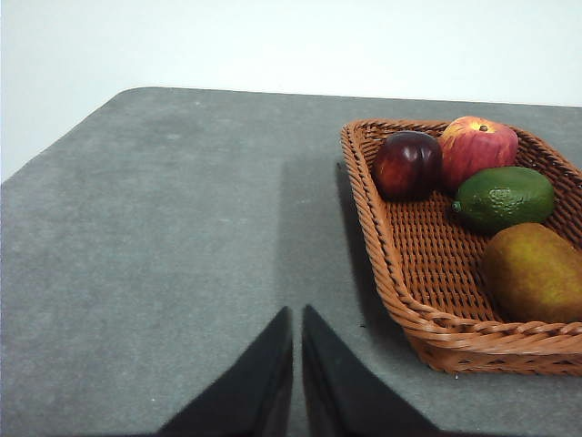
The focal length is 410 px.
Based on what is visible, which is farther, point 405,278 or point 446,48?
point 446,48

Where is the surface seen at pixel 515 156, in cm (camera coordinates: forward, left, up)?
(37.3, -19.5, 5.6)

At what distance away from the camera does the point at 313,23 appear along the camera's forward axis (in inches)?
25.40

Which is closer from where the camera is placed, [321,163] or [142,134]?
[321,163]

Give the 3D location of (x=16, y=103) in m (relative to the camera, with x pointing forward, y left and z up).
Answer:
(0.701, 0.476, 0.196)

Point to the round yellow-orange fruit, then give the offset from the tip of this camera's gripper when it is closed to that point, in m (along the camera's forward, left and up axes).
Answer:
(536, 271), offset (0.125, -0.141, -0.002)

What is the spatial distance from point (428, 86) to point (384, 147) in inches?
15.39

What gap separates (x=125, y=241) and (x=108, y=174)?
0.426ft

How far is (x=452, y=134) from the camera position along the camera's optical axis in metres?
0.382

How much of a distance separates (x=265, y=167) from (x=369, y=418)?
407 mm

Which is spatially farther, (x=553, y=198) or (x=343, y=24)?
(x=343, y=24)

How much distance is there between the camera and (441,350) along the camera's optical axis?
0.222 metres

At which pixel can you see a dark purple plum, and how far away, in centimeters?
(406, 164), 36.4 centimeters

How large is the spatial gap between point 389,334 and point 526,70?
624 millimetres

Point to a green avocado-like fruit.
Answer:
(505,195)

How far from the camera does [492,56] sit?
68.0 centimetres

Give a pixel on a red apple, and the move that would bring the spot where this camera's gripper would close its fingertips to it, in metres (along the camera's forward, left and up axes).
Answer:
[479,148], offset (0.241, -0.158, 0.091)

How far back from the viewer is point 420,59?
681 mm

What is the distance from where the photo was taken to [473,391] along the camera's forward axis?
0.772 feet

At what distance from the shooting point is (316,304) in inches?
11.30

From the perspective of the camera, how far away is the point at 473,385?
0.238 metres
